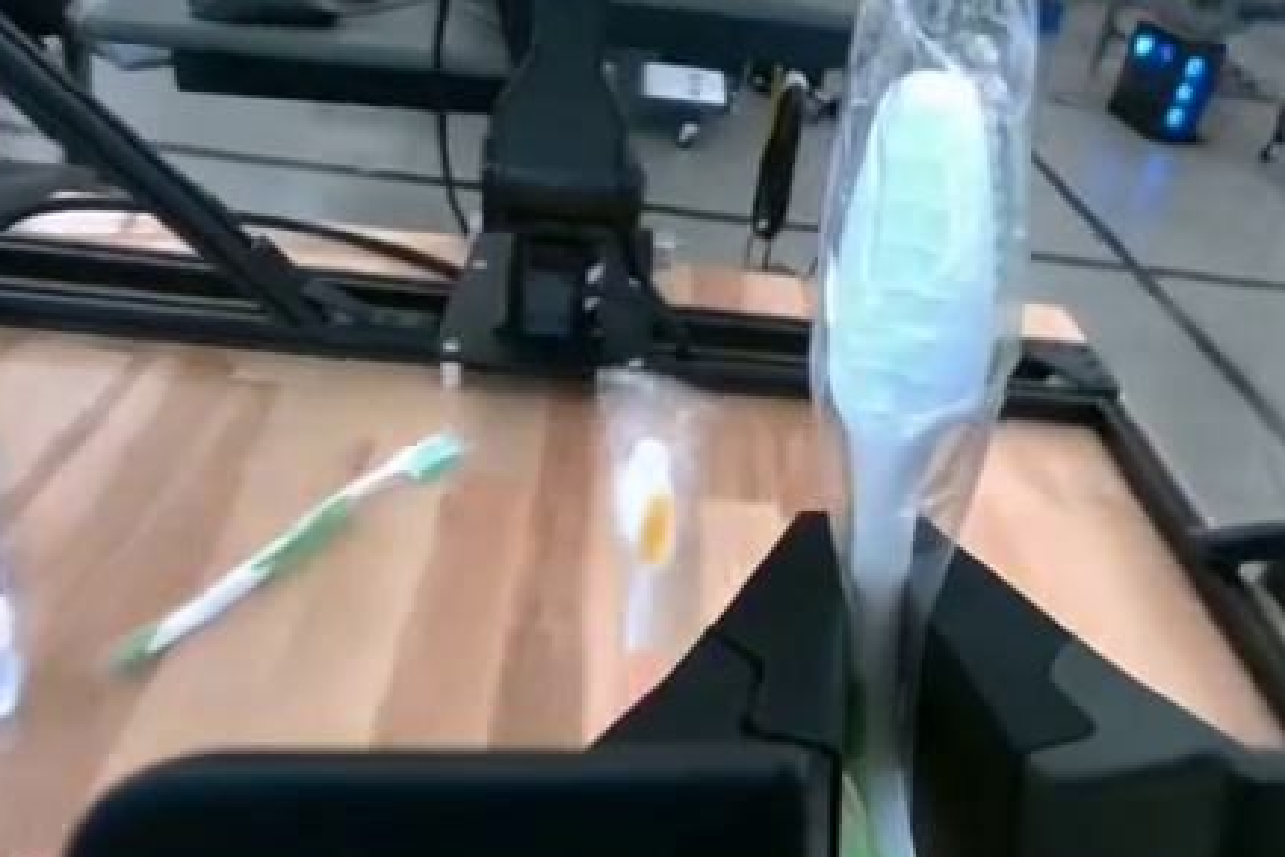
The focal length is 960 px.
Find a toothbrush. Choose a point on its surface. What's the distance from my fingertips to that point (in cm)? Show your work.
Where the fingertips would meet: at (864, 555), depth ≈ 10.9 cm
Toothbrush: at (420, 462), depth ≈ 49.7 cm
Ahead = object depth − fingertip depth = 49.7 − 10.9 = 38.8 cm
Right of the fingertips ≈ -19.3 cm
Down from the fingertips ≈ 1.8 cm
Straight-line distance = √(ahead² + right² + down²) = √(38.8² + (-19.3)² + 1.8²) = 43.4 cm
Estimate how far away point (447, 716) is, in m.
0.38
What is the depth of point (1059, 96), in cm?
523.2
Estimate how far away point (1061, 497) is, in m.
0.58
